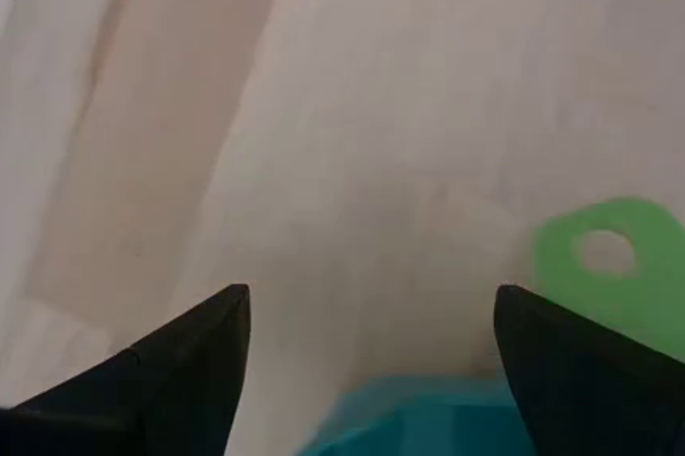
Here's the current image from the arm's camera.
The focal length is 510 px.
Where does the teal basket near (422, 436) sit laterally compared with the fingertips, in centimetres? Right by 1.9 cm.
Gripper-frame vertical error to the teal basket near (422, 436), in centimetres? Down by 5.8 cm.
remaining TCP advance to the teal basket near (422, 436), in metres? 0.023 m.
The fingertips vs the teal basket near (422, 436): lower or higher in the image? Higher.
